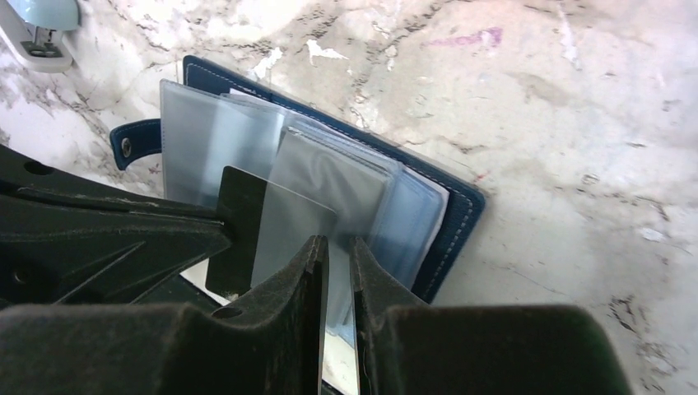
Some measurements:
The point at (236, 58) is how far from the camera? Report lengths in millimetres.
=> roughly 170 millimetres
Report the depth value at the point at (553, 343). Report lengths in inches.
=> roughly 1.2 inches
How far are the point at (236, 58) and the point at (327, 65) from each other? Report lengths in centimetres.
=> roughly 5.3 centimetres
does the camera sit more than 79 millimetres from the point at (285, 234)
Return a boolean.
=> true
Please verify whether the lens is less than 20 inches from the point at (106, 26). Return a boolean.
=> true
